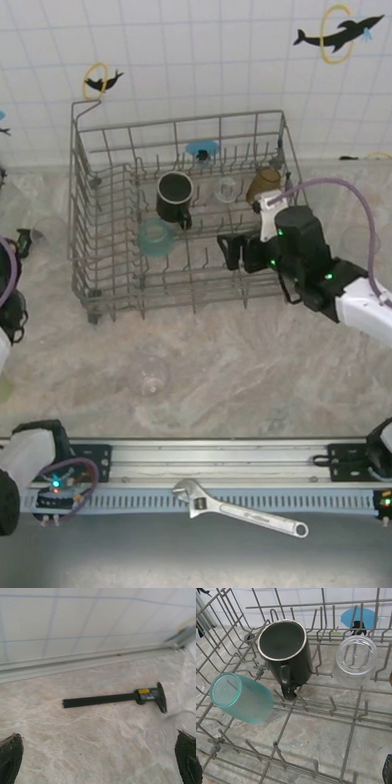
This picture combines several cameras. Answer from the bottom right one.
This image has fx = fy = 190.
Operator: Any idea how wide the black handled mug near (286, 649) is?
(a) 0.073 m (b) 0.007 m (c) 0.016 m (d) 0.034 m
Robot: (a)
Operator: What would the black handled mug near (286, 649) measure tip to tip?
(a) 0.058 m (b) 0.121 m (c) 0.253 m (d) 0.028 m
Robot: (b)
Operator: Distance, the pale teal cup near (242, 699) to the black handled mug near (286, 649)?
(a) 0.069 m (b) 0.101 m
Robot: (b)
